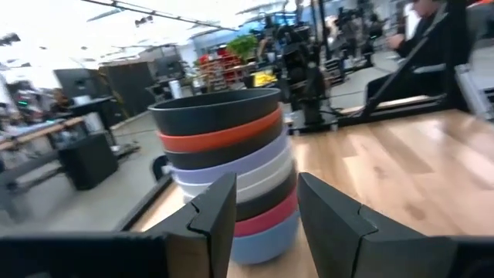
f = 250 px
The left/right gap between the gripper fingers and the black top bowl at [208, 113] measures 2 in to the left.
From the lens, the black top bowl at [208, 113] is about 9 in away.
